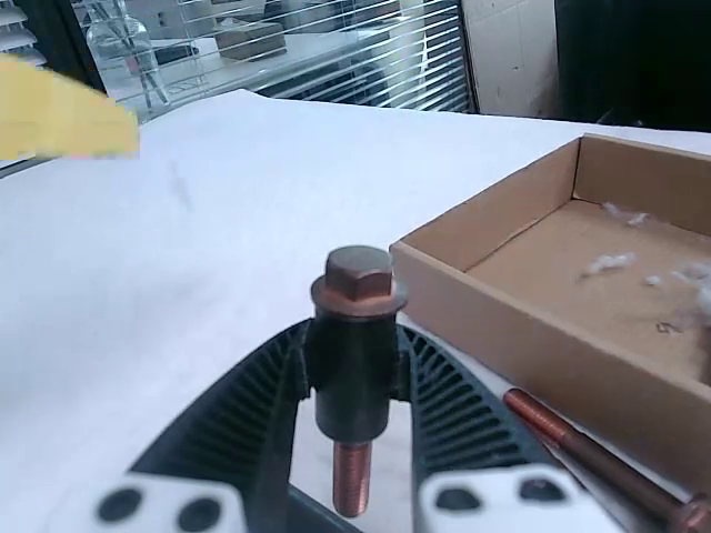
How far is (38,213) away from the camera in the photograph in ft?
1.60

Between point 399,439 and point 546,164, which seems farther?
point 546,164

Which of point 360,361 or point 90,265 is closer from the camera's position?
point 360,361

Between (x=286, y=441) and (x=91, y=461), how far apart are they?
0.493ft

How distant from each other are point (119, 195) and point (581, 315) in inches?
17.54

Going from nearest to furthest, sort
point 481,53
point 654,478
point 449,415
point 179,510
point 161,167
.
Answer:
point 179,510, point 449,415, point 654,478, point 161,167, point 481,53

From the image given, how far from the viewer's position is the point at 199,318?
0.948 ft

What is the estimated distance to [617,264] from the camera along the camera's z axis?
262 mm

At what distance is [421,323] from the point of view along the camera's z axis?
240 mm

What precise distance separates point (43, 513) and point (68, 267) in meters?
0.23

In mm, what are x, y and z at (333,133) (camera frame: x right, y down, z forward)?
(-40, -157, 589)

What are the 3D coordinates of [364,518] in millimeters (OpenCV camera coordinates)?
(-1, 86, 171)

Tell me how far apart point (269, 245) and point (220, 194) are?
13.5cm

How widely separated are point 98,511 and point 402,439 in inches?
5.54

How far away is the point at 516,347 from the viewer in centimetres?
19.2

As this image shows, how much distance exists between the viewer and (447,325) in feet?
0.73

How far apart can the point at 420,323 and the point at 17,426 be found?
0.19 m

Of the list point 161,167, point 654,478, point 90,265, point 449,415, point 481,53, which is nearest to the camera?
point 449,415

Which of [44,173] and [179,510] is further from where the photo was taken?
[44,173]

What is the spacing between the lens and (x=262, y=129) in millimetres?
643

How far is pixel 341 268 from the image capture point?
107 mm

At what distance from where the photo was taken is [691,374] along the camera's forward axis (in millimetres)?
194

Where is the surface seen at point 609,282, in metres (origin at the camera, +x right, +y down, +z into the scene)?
(0.120, 0.008, 0.251)
